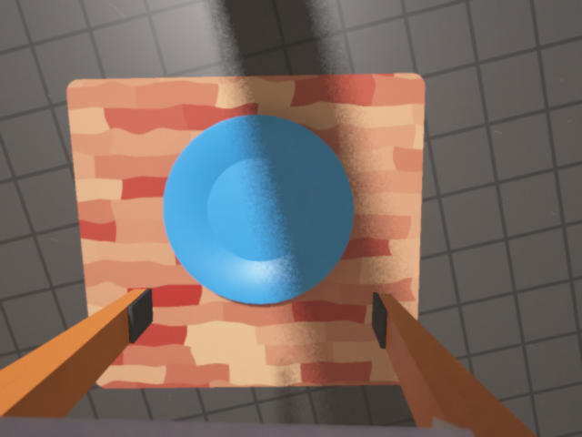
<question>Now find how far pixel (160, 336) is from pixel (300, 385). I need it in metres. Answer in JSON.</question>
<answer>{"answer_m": 0.141}</answer>
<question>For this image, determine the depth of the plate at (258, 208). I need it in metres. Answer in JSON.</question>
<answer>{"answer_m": 0.365}</answer>
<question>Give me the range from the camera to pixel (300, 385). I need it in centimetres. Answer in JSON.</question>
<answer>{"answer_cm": 39.5}</answer>
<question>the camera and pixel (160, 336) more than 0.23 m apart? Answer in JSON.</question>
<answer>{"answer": true}</answer>
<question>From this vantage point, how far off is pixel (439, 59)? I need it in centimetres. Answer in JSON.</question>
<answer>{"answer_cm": 34.9}</answer>
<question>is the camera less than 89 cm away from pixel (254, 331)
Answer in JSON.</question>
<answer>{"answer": true}</answer>
